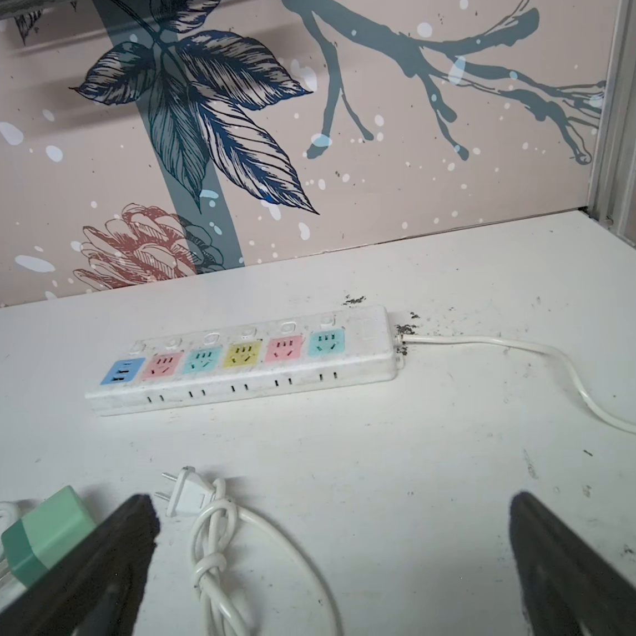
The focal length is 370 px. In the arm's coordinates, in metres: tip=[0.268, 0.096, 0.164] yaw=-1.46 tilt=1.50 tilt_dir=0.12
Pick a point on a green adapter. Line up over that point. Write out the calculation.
Green adapter: at (53, 528)
Spot straight below the gripper: below the image
Gap right in the image ≈ -0.214 m
Gap up in the image ≈ 0.090 m
Image right, in the arm's axes = (cos(yaw), sin(yaw)) = (cos(-1.46), sin(-1.46)) = (0.111, -0.994)
Image up, in the arm's axes = (-sin(yaw), cos(yaw)) = (0.994, 0.111)
Move = gap right × image right + gap up × image up = -0.214 × (0.111, -0.994) + 0.090 × (0.994, 0.111) = (0.066, 0.223) m
New position = tip + move = (0.268, 0.096) + (0.066, 0.223) = (0.334, 0.319) m
Length of the move = √(0.066² + 0.223²) = 0.233 m
Lined up before moving (within 0.02 m)? 0.233 ≥ 0.02, so no
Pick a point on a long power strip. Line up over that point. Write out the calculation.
Long power strip: at (327, 350)
Spot straight below the gripper: below the image
Gap right in the image ≈ -0.023 m
Gap up in the image ≈ 0.219 m
Image right, in the arm's axes = (cos(yaw), sin(yaw)) = (cos(-1.46), sin(-1.46)) = (0.111, -0.994)
Image up, in the arm's axes = (-sin(yaw), cos(yaw)) = (0.994, 0.111)
Move = gap right × image right + gap up × image up = -0.023 × (0.111, -0.994) + 0.219 × (0.994, 0.111) = (0.215, 0.047) m
New position = tip + move = (0.268, 0.096) + (0.215, 0.047) = (0.483, 0.143) m
Length of the move = √(0.215² + 0.047²) = 0.220 m
Lined up before moving (within 0.02 m)? 0.220 ≥ 0.02, so no
